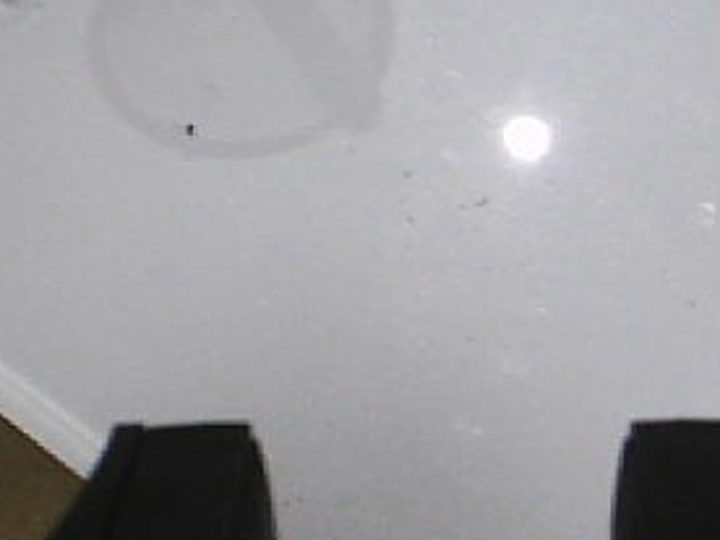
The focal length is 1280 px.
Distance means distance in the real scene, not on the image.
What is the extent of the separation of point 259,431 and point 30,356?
0.065 metres

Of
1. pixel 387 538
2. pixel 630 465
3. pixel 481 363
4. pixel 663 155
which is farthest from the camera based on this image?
pixel 663 155

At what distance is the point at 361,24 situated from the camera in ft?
1.293

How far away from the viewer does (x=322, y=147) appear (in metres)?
0.374

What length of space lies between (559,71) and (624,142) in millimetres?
31

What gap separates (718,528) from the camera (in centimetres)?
9.8

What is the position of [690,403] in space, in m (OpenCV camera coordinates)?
(0.087, 0.035, 0.339)

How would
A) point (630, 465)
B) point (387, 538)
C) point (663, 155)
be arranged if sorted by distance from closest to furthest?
point (630, 465) → point (387, 538) → point (663, 155)

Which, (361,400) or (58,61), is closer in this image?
(361,400)

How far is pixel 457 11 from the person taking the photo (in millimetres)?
397

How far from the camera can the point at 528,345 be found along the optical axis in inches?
13.63

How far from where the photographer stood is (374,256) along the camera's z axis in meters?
0.358

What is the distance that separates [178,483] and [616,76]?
0.307 meters

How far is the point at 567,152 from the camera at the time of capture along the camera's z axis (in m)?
0.373

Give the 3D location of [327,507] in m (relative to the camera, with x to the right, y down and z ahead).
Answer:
(-0.008, 0.059, 0.326)

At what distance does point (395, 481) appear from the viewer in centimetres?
32.9

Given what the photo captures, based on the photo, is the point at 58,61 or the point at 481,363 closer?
the point at 481,363

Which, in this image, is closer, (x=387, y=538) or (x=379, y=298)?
(x=387, y=538)

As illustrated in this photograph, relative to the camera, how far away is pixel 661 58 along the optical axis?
38.9cm

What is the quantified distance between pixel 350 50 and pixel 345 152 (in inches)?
1.46

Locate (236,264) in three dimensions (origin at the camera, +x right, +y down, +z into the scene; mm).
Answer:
(-34, -2, 357)

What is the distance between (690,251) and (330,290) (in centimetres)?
10.2

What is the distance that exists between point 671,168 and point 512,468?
0.104 metres
